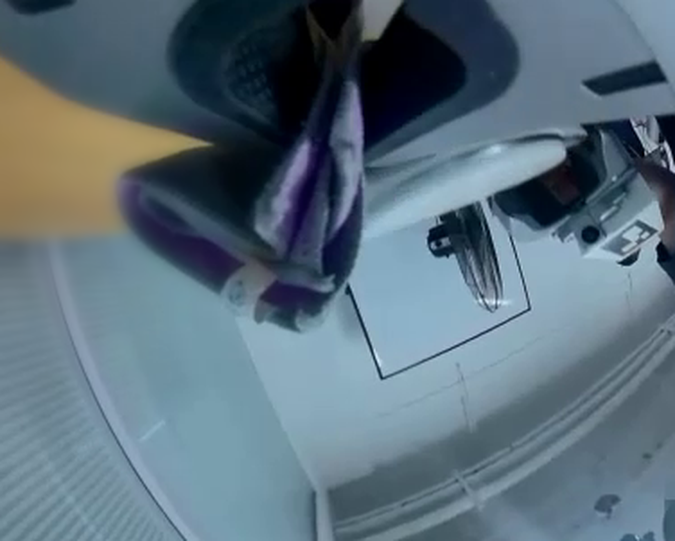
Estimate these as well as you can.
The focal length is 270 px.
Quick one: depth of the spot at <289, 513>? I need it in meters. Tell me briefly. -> Around 1.001 m.
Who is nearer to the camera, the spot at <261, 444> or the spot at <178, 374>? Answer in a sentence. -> The spot at <178, 374> is closer to the camera.
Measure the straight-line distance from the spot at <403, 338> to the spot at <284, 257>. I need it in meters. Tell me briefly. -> Approximately 1.589 m.
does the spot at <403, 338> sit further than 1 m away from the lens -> Yes
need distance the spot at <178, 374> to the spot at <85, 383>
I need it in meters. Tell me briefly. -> Around 0.365 m, point to point.
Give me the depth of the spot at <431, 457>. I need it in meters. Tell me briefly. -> Roughly 1.842 m.
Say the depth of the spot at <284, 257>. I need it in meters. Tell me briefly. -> Looks like 0.093 m.
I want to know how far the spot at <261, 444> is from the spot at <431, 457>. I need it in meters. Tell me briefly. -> Somewhere around 1.532 m.
